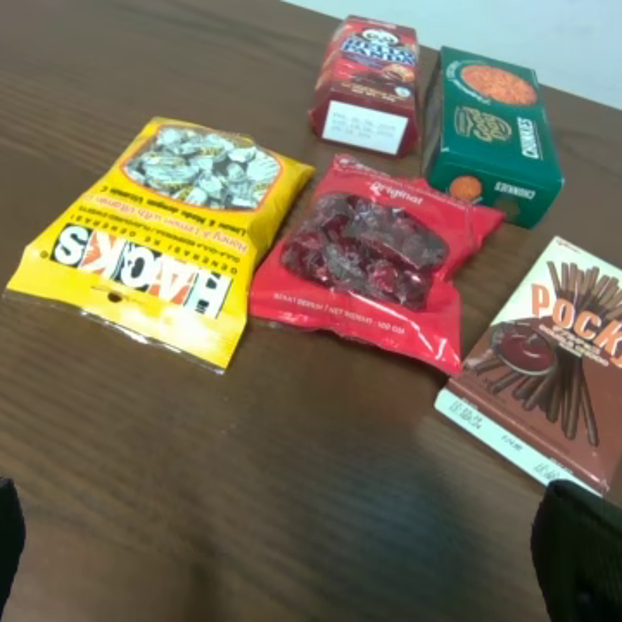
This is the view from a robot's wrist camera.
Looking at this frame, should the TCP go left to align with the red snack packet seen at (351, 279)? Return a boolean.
false
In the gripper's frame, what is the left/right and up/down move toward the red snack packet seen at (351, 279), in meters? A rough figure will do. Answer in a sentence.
The in-plane displacement from the gripper axis to the red snack packet seen at (351, 279) amounts to 0.04 m right and 0.03 m down.
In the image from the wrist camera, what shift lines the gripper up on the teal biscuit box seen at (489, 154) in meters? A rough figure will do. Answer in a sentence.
To line the gripper up with the teal biscuit box, it should move 0.13 m right and 0.01 m up.
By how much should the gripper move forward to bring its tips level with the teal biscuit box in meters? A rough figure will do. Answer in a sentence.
Along the gripper's pointing direction, the teal biscuit box lies ahead of the fingertips by 0.28 m.
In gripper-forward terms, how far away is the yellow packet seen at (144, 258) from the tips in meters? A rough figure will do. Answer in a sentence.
The approach-axis offset between the TCP and the yellow packet seen at (144, 258) is 0.18 m.
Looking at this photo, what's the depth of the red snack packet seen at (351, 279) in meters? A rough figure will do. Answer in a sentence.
In this image, the depth of the red snack packet seen at (351, 279) is roughly 0.27 m.
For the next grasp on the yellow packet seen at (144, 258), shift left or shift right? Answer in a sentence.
In the photo, the yellow packet seen at (144, 258) is found to the left of the gripper.
